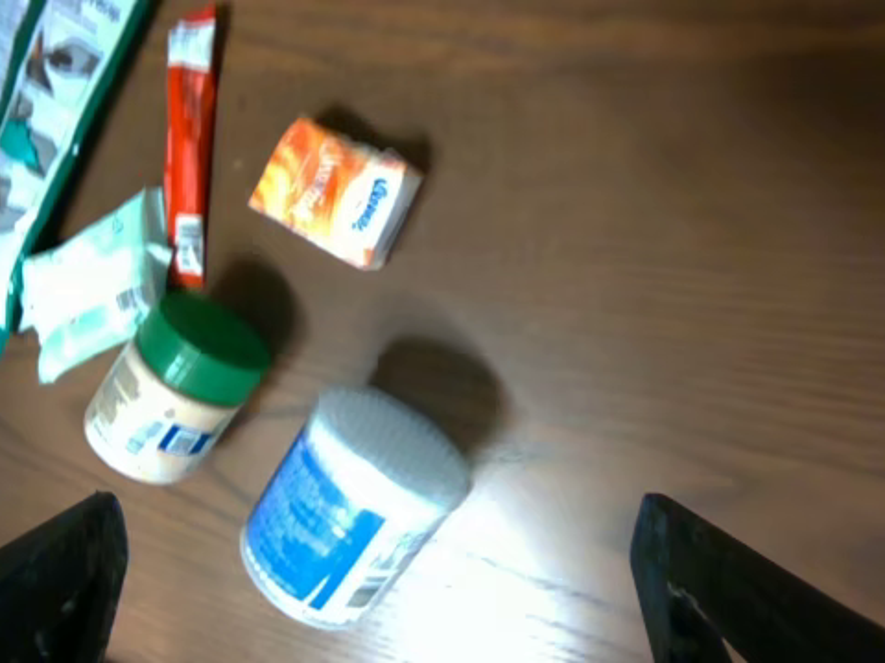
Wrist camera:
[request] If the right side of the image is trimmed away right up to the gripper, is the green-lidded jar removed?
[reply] no
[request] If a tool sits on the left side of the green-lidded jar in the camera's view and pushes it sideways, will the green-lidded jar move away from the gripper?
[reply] no
